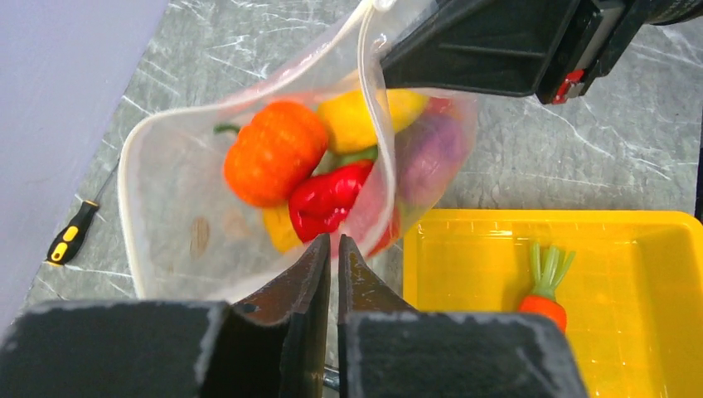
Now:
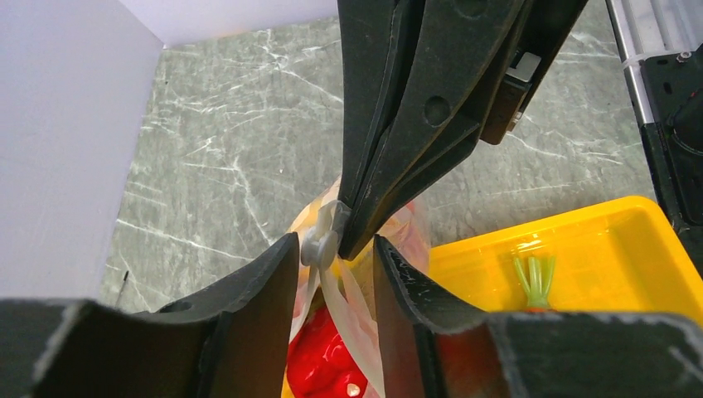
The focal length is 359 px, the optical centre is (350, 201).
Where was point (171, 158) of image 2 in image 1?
[195, 47]
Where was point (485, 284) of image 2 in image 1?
[493, 261]
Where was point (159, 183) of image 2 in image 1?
[176, 70]
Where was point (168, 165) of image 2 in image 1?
[190, 53]
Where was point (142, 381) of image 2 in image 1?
on the gripper
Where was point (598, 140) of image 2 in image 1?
[654, 149]
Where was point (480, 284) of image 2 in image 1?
[488, 260]
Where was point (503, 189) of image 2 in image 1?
[539, 172]
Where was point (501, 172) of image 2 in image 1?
[542, 154]
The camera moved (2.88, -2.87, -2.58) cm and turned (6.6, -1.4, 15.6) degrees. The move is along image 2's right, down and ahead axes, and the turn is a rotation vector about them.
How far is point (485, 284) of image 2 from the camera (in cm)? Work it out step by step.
Match in image 1: (493, 261)
Lens distortion: small
With the camera's turn undone = (493, 261) rotated by (-6.6, 1.4, -15.6) degrees = (523, 261)
Shift in x = 523 - 485 = 38 px
Pixels from centre = 523 - 350 = 173 px
Depth = (focal length × move right - pixels from centre × move ahead) / shift = (359 × 2.88 - 173 × (-2.58)) / 38 = (1033.92 - (-446.34)) / 38 = 1480.26 / 38 = 39.0 cm
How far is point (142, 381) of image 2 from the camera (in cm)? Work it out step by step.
Match in image 1: it moves with the camera, so can't triangulate
Depth by eye ≈ 4.4 cm
